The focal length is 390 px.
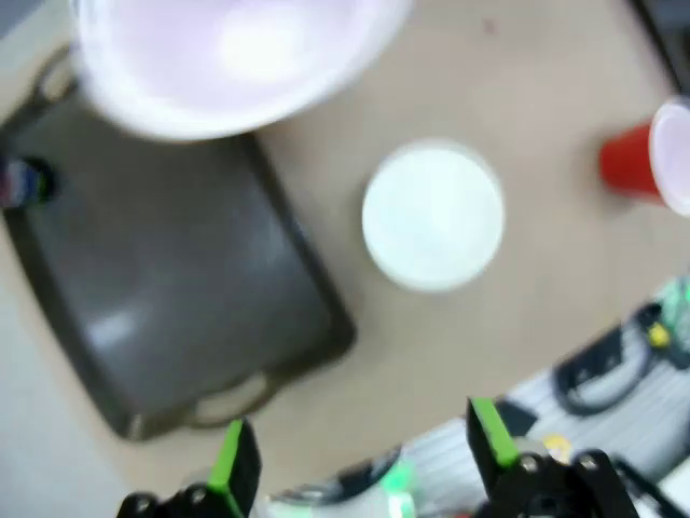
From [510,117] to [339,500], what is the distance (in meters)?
0.534

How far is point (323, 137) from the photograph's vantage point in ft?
1.029

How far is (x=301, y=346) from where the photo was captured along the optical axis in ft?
1.145

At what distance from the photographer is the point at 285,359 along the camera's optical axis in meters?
0.347

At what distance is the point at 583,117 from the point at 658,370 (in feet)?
1.812

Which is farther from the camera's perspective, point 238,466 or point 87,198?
point 87,198

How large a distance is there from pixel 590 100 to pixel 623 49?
0.095 m

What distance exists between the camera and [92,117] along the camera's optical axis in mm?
300

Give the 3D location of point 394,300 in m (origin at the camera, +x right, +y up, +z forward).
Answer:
(0.051, -0.029, 0.342)

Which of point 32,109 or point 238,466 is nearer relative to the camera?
point 238,466

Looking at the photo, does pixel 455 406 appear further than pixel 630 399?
No

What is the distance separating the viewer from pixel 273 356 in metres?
0.350

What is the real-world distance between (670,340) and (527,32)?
0.543 metres

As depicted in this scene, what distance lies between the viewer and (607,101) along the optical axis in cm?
30.4

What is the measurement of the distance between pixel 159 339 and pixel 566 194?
16.12 inches

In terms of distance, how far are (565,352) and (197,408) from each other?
14.95 inches

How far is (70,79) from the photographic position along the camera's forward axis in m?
0.291

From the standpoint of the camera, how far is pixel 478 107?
1.015 ft

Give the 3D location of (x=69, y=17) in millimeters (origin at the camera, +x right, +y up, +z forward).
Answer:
(-281, 262, 279)

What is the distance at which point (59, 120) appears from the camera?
0.972ft

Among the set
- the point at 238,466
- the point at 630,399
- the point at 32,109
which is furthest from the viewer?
the point at 630,399

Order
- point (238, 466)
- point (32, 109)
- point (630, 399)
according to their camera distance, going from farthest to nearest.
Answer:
point (630, 399)
point (32, 109)
point (238, 466)

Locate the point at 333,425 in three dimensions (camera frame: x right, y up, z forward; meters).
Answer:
(-0.003, -0.156, 0.364)
